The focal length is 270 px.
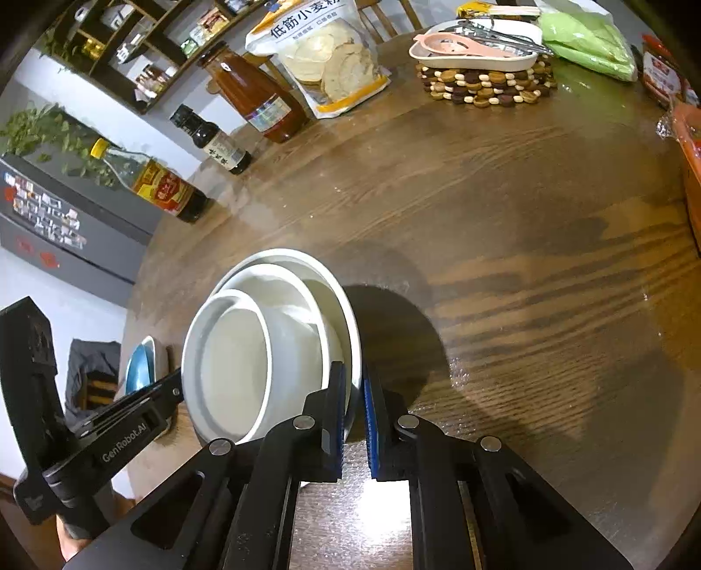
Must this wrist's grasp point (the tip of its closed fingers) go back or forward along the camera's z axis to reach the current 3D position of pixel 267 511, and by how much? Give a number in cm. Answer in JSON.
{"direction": "back", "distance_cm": 8.6}

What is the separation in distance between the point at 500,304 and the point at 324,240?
14.7 cm

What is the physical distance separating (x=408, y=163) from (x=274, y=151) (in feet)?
0.778

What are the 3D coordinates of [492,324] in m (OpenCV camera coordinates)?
(0.081, 0.014, 0.137)

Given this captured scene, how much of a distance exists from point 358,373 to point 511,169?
0.180 metres

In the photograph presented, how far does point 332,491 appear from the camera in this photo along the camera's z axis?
0.148 metres

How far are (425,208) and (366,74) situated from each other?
0.711 feet

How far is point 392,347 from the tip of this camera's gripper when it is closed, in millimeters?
44

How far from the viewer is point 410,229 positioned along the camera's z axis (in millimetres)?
185

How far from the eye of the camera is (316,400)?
0.306ft

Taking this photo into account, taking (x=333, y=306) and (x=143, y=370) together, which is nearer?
(x=333, y=306)

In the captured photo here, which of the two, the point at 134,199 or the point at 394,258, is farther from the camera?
the point at 134,199

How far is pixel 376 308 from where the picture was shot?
0.179 meters

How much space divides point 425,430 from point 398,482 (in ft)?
0.299

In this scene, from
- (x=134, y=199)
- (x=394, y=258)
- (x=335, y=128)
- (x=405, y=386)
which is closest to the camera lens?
(x=405, y=386)

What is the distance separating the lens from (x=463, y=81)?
7.15 inches

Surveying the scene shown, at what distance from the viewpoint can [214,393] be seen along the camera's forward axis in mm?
144

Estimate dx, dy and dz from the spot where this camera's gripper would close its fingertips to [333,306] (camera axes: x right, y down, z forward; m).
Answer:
(-0.008, -0.034, 0.001)

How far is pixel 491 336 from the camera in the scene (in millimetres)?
135

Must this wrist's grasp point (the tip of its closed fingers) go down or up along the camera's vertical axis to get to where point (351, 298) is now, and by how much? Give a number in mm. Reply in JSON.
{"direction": "up", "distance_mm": 37}

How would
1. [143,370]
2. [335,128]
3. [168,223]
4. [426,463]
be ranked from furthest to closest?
[168,223], [143,370], [335,128], [426,463]

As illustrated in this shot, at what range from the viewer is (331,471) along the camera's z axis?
2.57 inches

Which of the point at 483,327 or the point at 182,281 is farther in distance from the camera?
the point at 182,281

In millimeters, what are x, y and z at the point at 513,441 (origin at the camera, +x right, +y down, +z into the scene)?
(87, 75, 109)

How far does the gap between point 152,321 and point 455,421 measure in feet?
1.578

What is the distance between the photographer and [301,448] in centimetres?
7.0

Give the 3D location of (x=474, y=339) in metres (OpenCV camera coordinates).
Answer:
(0.071, 0.022, 0.140)
